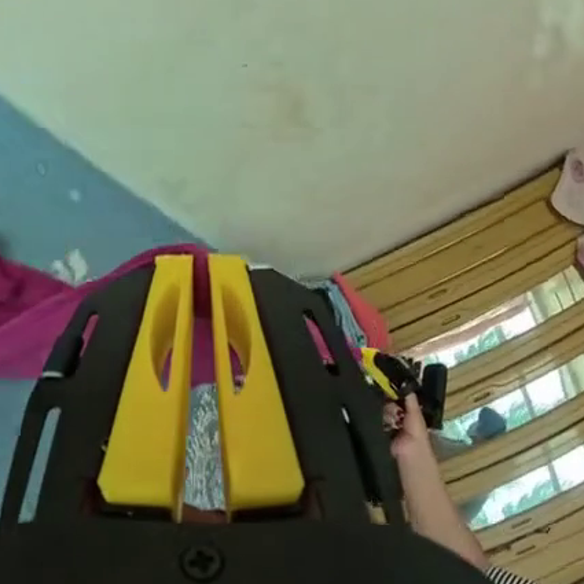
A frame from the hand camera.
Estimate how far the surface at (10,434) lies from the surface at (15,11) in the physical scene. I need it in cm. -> Roughly 103.4 cm
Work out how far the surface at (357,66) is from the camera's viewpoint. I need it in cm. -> Roughly 128.0 cm
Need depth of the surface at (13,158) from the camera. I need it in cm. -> Roughly 81.8 cm
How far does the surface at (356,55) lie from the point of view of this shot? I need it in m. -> Roughly 1.231 m
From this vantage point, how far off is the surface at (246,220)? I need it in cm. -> Roughly 197.3 cm
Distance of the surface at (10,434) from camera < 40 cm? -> No
